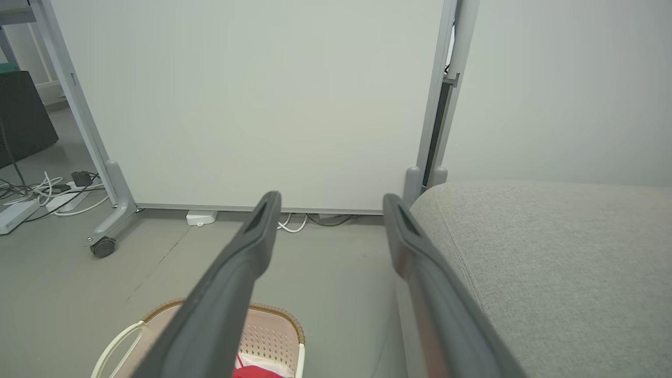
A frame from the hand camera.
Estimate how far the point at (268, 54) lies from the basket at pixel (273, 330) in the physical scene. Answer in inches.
23.9 inches
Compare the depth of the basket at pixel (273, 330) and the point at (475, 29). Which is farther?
The point at (475, 29)
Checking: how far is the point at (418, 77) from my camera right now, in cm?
63.0 centimeters
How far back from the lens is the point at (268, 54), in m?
0.620 meters
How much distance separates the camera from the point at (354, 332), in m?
0.568 meters
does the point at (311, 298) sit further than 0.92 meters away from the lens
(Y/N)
N
